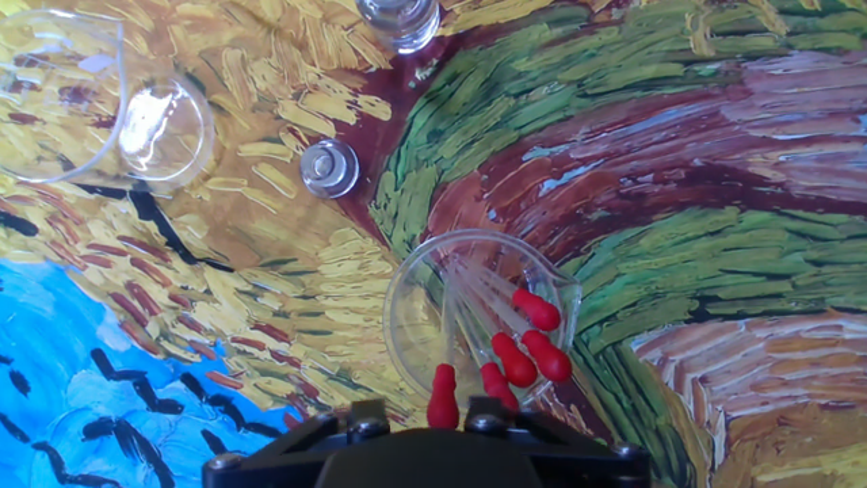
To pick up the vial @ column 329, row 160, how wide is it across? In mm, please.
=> About 36 millimeters.
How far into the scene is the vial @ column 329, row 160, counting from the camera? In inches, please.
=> About 15.2 inches.
